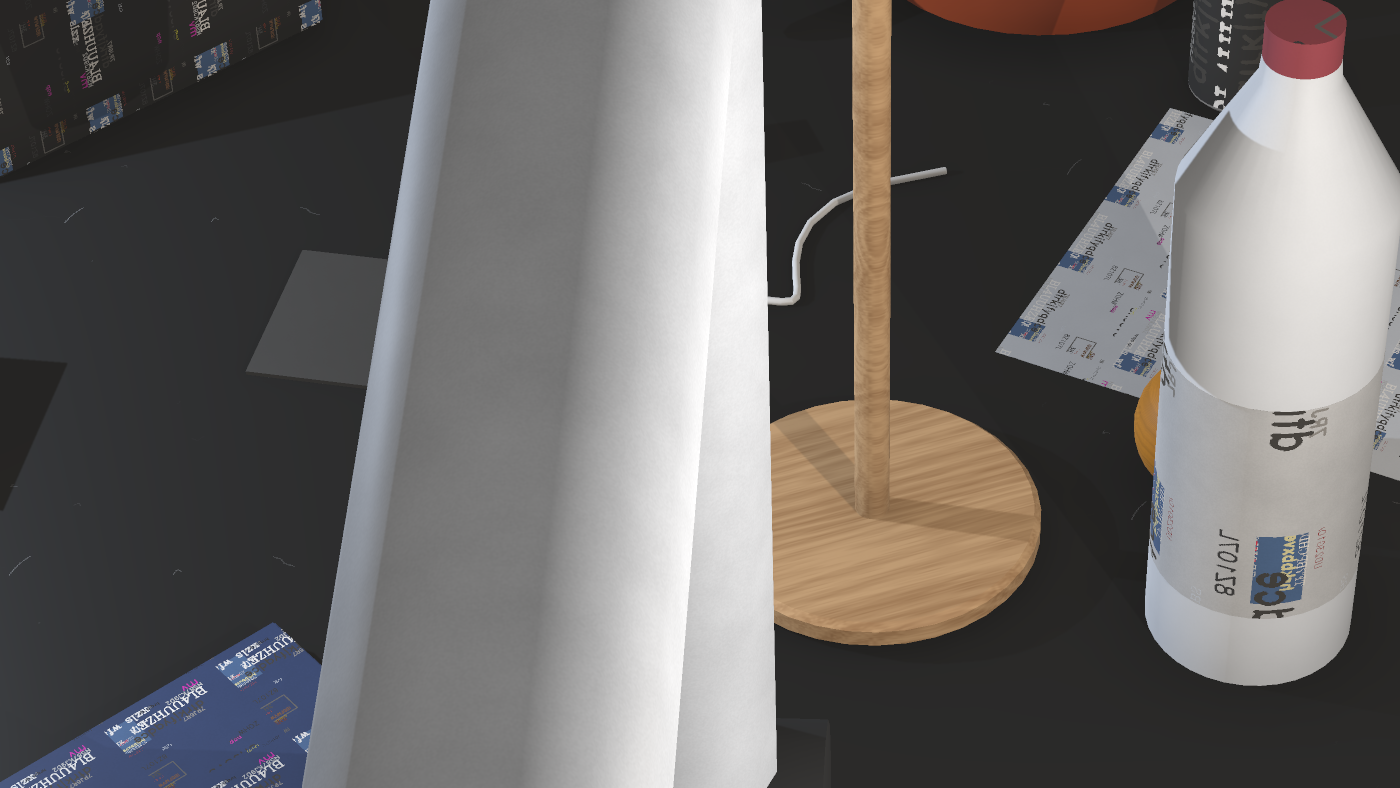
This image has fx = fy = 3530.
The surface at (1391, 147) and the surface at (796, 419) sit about 0.37 m from each other.
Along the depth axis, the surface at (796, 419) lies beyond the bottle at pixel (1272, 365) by 0.23 m.
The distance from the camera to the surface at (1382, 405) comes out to 1.61 m.
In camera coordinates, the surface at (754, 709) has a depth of 1.13 m.
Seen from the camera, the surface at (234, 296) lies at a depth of 1.70 m.
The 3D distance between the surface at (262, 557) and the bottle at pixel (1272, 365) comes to 0.47 m.
